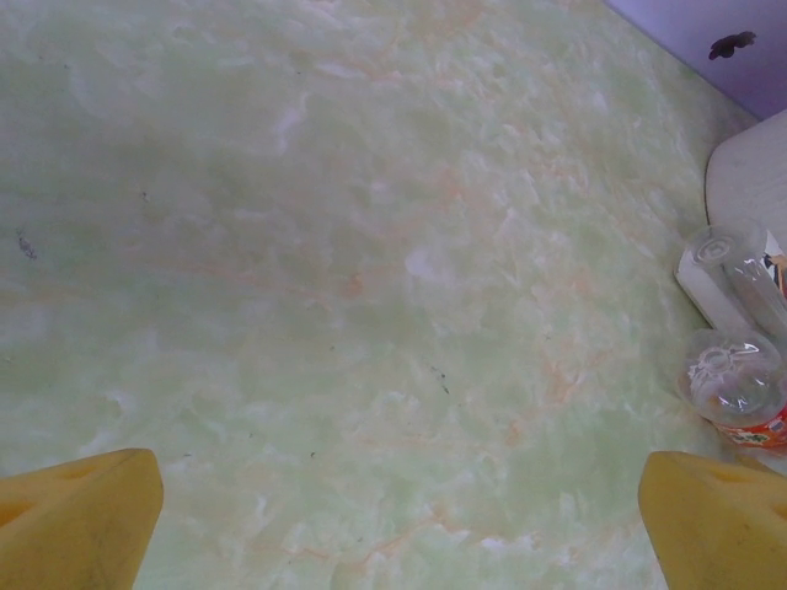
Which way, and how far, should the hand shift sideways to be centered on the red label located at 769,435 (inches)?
Right: 9.8 in.
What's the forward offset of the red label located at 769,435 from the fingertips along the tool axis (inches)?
6.8 in.
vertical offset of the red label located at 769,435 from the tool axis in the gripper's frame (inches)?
Down: 6.6 in.
